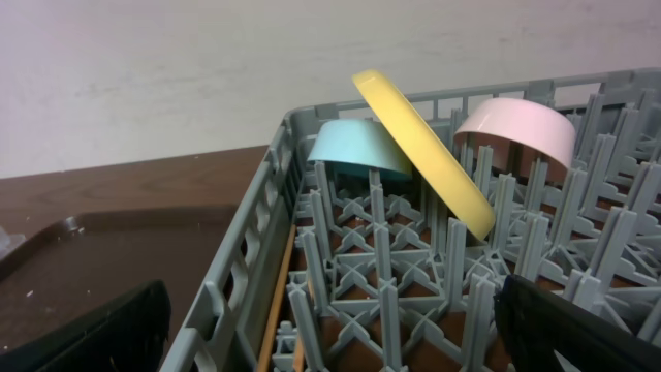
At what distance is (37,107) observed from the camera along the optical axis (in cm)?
59.4

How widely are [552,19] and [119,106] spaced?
2.403ft

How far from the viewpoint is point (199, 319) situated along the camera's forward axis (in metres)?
0.18

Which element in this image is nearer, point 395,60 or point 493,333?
point 493,333

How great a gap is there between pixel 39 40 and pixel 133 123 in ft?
0.59

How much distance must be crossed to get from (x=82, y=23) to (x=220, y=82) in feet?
0.74

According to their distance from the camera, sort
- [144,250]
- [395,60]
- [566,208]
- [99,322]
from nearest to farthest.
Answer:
[99,322]
[566,208]
[144,250]
[395,60]

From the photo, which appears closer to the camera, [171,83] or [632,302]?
[632,302]

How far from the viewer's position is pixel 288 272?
1.048 ft

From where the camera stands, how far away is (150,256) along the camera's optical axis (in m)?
0.39

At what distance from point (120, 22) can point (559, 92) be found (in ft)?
2.17

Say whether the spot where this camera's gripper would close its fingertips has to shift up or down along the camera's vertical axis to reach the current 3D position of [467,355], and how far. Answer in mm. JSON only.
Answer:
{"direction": "down", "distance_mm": 79}

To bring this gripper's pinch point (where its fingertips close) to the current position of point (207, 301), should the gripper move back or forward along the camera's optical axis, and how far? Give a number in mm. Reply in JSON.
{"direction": "forward", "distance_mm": 97}

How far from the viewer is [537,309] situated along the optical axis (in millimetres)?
80

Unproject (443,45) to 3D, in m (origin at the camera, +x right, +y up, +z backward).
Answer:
(0.187, 0.222, -0.535)

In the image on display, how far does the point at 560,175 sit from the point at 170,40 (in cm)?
56.9

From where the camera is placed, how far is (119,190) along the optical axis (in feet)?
1.79

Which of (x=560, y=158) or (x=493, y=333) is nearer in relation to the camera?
(x=493, y=333)

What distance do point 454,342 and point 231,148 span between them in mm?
503

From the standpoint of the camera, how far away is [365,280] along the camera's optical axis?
28.5 cm

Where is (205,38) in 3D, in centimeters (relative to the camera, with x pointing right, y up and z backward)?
(-19.5, 23.3, -53.3)

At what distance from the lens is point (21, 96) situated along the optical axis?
585mm

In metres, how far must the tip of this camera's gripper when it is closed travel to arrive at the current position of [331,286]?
0.21

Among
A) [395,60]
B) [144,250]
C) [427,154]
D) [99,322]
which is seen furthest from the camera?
[395,60]

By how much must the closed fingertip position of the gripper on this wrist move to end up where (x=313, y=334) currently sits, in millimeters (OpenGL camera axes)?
(-9, -61, -119)

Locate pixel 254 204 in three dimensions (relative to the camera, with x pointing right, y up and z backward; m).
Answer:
(-0.061, -0.016, -0.280)

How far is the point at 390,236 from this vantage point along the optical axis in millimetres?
349
